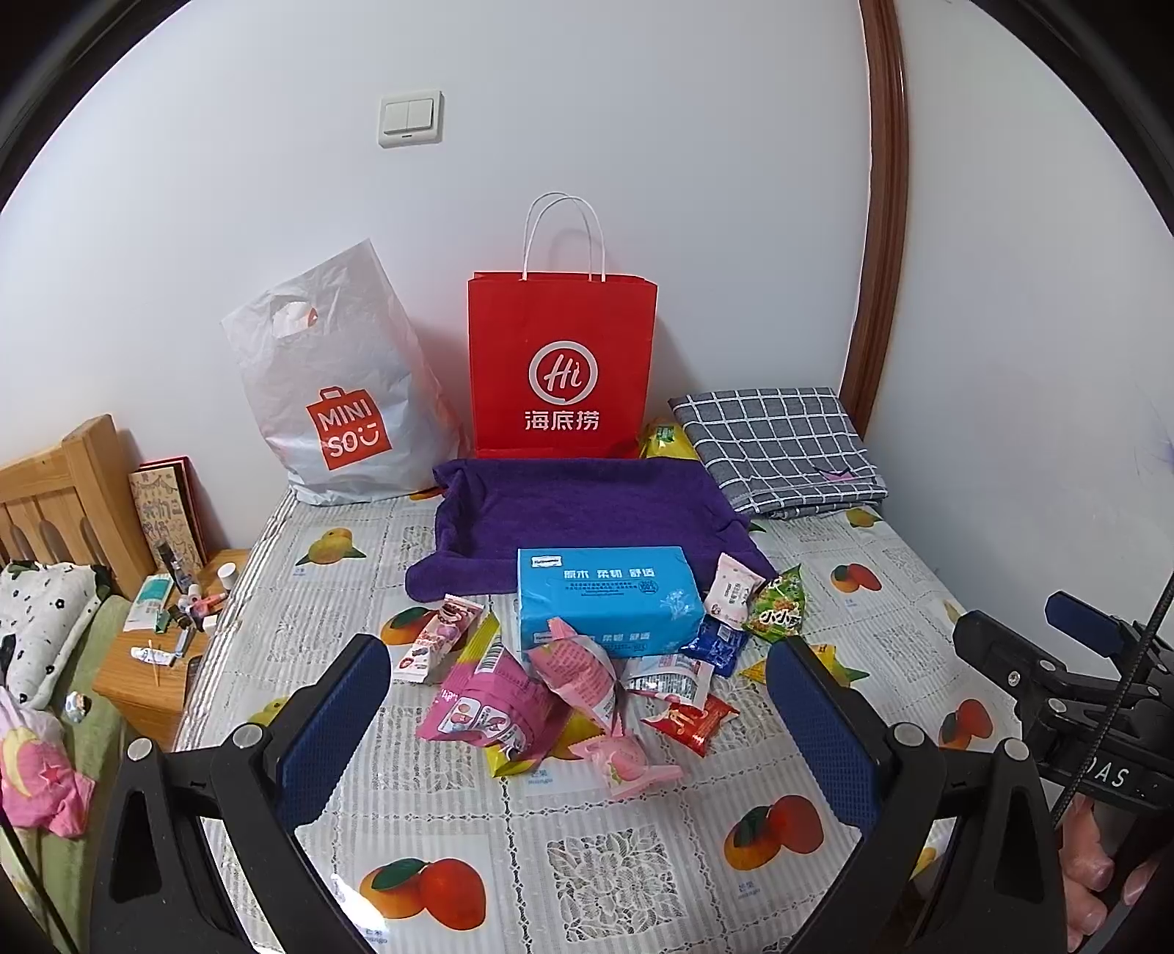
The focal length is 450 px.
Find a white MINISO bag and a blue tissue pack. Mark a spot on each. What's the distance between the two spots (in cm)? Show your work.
White MINISO bag: at (340, 385), depth ≈ 44.6 cm
Blue tissue pack: at (629, 597), depth ≈ 36.2 cm
Difference in the image plane ≈ 37.7 cm
Depth difference = 44.6 − 36.2 = 8.4 cm
Distance = √(difference in the image plane² + depth difference²) = √(37.7² + 8.4²) = 38.6 cm
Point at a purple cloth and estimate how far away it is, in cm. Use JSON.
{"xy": [499, 508], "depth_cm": 55.5}
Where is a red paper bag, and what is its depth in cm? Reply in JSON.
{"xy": [560, 346], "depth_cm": 51.4}
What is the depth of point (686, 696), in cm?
31.1
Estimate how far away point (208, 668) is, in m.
0.304
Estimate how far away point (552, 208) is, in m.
0.528
